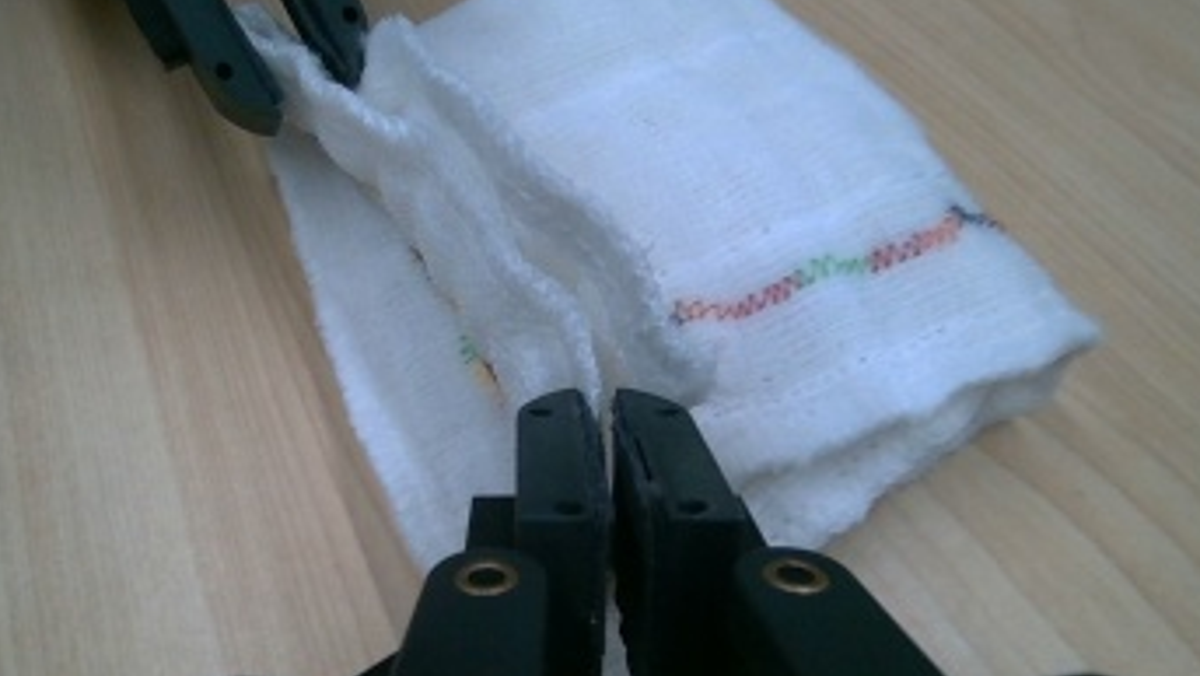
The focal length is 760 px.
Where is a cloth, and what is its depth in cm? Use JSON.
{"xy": [620, 194], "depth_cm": 14.7}
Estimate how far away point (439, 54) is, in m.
0.178
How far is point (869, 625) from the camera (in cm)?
6.1
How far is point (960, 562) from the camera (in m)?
0.140
